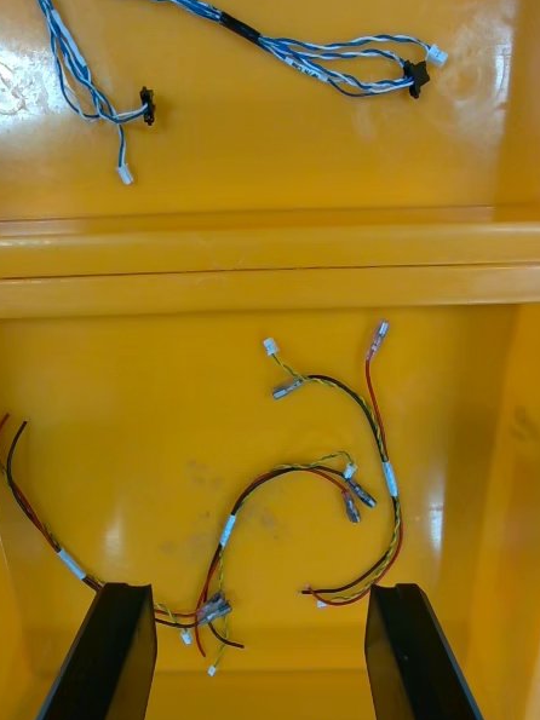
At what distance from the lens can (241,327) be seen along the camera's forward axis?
0.252 meters

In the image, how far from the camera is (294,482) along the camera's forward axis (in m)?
0.282

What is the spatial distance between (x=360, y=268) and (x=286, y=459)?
13.6 cm

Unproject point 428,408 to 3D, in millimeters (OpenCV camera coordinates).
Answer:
(89, 27, 269)

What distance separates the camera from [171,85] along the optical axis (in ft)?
0.704

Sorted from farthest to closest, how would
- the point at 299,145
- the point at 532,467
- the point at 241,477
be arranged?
the point at 241,477, the point at 532,467, the point at 299,145

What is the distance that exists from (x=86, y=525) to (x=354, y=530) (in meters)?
0.165

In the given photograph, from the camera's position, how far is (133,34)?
20.8 cm

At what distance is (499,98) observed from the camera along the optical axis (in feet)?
0.718

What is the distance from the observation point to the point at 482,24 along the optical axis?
20.9 centimetres

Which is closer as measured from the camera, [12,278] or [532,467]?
[12,278]

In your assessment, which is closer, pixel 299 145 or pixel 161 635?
pixel 299 145

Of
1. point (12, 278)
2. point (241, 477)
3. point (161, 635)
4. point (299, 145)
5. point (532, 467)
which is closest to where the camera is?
point (12, 278)

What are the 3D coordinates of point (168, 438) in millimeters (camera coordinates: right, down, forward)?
(-58, 45, 272)

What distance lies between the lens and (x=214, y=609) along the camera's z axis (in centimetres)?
30.2

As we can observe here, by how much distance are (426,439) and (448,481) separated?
0.106ft

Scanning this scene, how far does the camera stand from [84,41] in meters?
0.209

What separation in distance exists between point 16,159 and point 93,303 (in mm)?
99

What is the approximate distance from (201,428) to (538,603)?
0.647ft

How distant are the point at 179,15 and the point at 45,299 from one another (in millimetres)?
137

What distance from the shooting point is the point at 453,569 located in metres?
0.306

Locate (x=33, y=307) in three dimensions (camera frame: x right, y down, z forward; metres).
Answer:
(-0.092, -0.020, 0.183)

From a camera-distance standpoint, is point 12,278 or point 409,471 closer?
point 12,278
